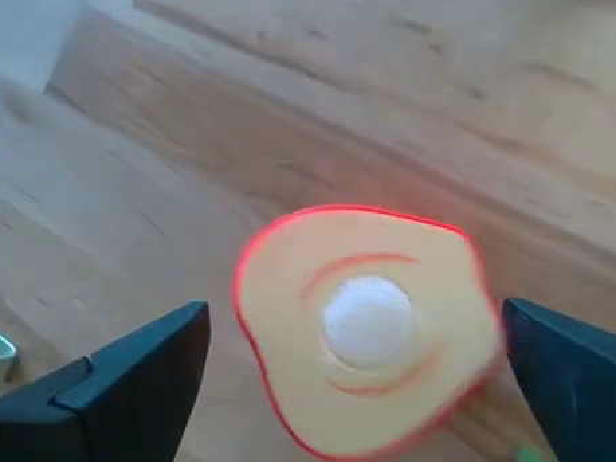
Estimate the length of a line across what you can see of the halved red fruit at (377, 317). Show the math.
Actual span ≈ 5.7 cm
Edges: (261, 364), (482, 275)
Span in the image = √((482 - 261)² + (364 - 275)²) = 238 px
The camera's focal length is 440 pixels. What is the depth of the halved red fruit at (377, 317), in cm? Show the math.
Distance from the camera = focal length · actual span / span in the image = 440 · 5.7 / 238 = 10.5 cm
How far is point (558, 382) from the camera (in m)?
0.085
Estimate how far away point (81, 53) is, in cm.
16.3
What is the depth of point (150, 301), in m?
0.144
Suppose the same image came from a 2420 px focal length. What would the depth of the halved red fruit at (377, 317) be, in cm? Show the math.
Distance from the camera = focal length · actual span / span in the image = 2420 · 5.7 / 238 = 58.0 cm
